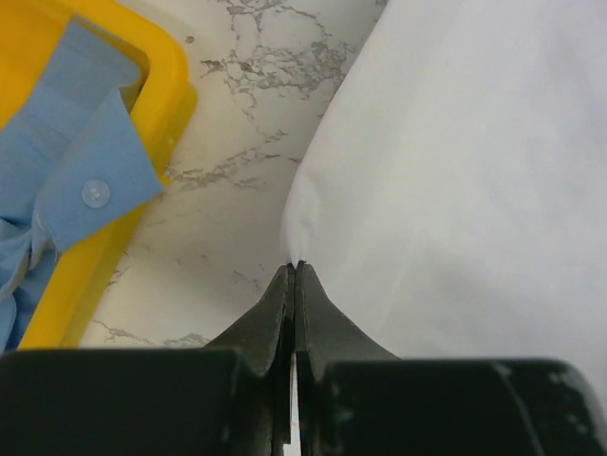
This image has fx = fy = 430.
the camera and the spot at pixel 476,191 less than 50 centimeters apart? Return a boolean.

true

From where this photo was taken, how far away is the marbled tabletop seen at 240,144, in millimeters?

229 millimeters

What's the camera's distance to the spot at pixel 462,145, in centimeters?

20.6 centimeters

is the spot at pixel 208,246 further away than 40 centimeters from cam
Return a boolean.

false

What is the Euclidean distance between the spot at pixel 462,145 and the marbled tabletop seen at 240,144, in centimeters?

11.3 centimeters

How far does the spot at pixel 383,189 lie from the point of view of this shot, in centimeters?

20.5 centimeters

